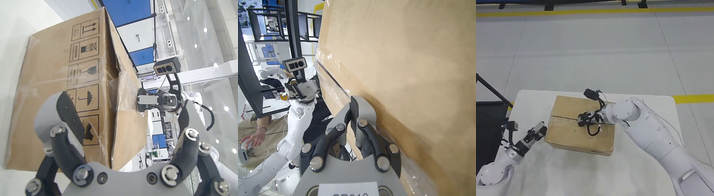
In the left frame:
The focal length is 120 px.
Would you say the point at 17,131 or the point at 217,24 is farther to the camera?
the point at 217,24

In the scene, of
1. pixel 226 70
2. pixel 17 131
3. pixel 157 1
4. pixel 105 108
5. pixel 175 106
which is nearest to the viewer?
pixel 105 108

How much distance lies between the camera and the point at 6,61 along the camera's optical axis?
0.624ft

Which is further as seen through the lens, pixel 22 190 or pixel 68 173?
pixel 22 190

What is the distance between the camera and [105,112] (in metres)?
0.14

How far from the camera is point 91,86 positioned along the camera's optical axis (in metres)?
0.15

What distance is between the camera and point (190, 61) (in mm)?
5368

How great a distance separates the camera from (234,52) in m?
3.58

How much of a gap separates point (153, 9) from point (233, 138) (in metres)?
5.42

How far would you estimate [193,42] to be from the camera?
538.3 cm

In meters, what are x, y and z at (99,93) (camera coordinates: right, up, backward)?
(-0.024, 0.006, -0.149)

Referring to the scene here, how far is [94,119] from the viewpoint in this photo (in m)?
0.14

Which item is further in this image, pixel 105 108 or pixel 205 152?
pixel 105 108

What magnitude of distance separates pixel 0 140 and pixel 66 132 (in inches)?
6.45

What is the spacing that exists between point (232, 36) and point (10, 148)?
578.2cm

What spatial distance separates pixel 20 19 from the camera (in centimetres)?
21.5

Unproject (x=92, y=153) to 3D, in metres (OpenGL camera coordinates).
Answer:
(-0.029, -0.061, -0.130)

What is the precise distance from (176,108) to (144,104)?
0.10 meters

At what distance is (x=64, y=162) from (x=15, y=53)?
0.23 m

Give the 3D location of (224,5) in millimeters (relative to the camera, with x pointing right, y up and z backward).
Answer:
(3843, 3392, -3642)

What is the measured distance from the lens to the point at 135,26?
2.79m

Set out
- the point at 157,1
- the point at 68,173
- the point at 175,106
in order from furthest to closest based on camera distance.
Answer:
the point at 157,1 → the point at 175,106 → the point at 68,173

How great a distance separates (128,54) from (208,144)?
4.12 metres
